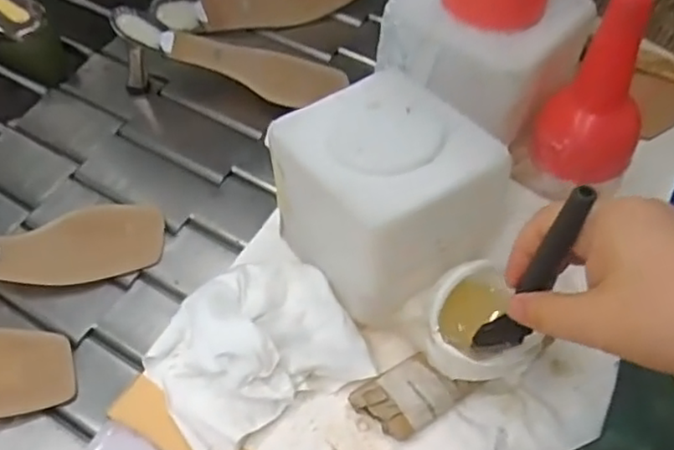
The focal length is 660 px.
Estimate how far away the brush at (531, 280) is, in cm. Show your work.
Edge pixels: (597, 193), (489, 350)
True size parallel to the image plane ≈ 10.2 cm
Size in pixels = sqrt((597 - 489)^2 + (350 - 193)^2) = 191 px
Depth = focal length * true size / size in pixels = 660 * 10.2 / 191 = 35.2 cm
